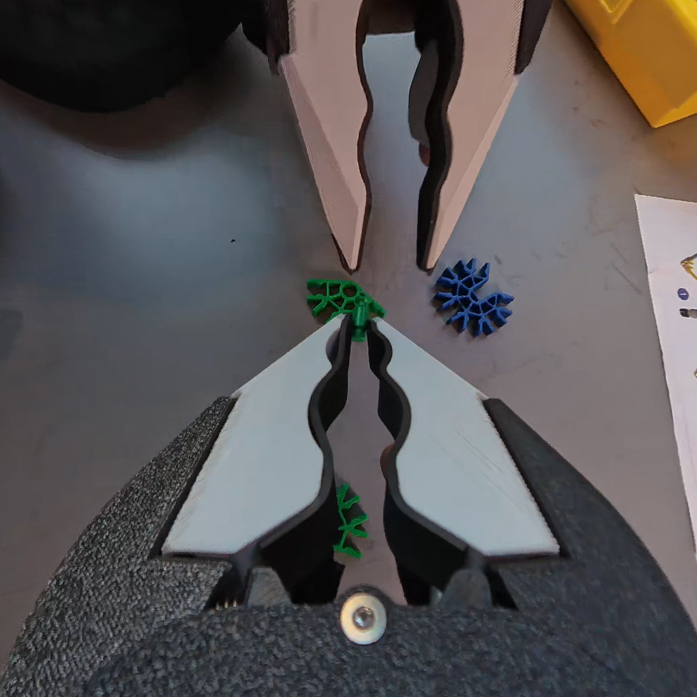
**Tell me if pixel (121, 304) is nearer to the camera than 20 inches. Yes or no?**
yes

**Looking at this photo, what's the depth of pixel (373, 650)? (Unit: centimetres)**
4.9 centimetres

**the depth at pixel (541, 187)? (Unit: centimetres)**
21.6 centimetres

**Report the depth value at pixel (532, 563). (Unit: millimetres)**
60 millimetres

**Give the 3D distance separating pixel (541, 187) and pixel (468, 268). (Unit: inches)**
2.9 inches

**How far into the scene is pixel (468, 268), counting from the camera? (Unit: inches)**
7.5 inches

